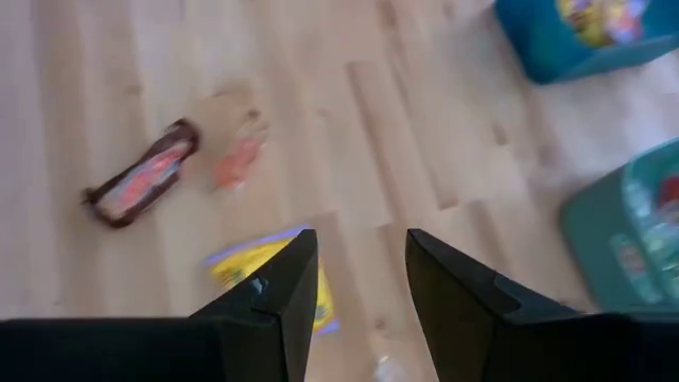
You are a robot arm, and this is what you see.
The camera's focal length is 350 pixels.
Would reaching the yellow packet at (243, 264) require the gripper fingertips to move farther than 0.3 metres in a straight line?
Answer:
nope
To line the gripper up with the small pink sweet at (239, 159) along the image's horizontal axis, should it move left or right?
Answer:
left
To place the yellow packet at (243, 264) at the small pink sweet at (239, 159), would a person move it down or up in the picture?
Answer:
up
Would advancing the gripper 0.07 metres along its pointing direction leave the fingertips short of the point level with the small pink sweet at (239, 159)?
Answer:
yep
